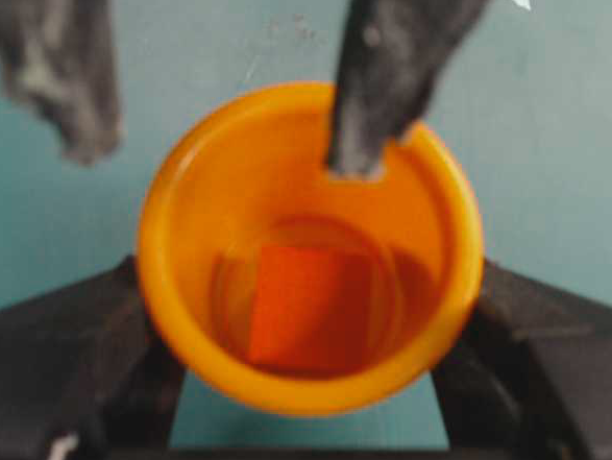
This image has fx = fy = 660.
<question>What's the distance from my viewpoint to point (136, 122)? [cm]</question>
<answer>23.6cm.</answer>
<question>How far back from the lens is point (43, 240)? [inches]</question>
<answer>8.6in.</answer>
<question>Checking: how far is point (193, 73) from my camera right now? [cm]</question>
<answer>24.4cm.</answer>
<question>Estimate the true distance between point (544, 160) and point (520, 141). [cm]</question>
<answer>1.1cm.</answer>
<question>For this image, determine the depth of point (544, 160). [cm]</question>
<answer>23.4cm.</answer>
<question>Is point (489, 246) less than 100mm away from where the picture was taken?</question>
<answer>No.</answer>
